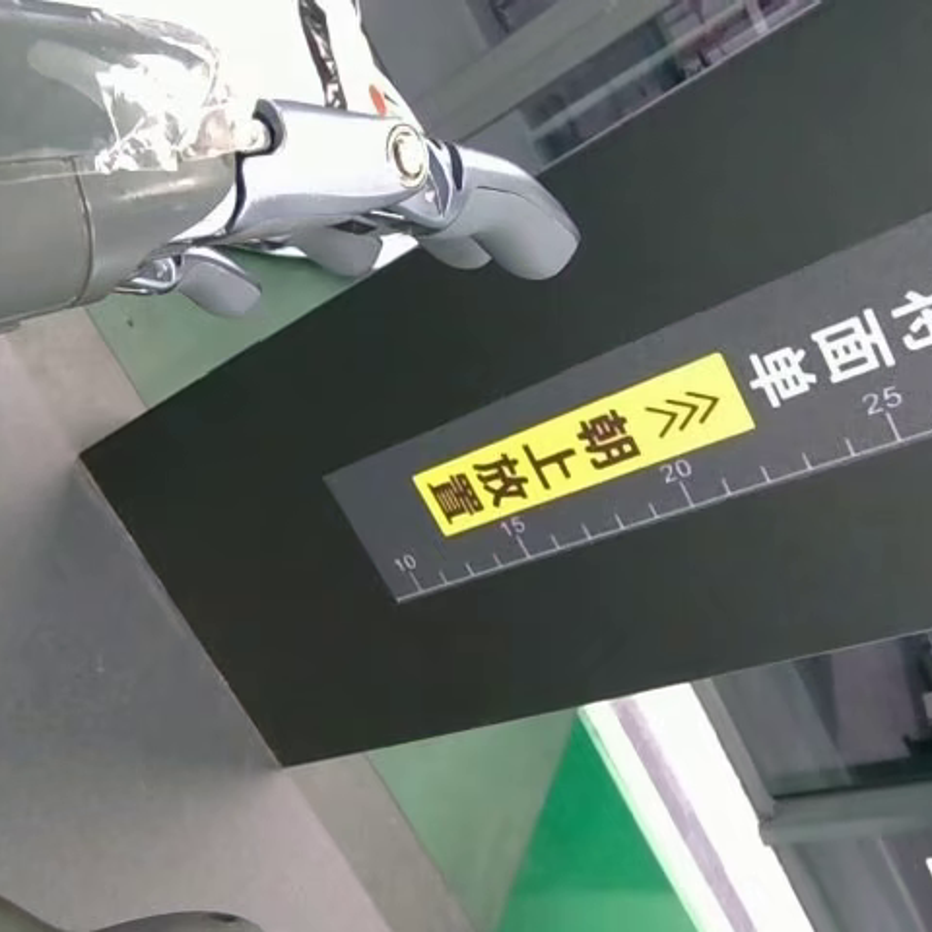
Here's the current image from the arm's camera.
In the real world, the longest dimension of the yellow label is about 81 millimeters.
A grasp on the yellow label requires a jaw opening of about 19 millimeters.
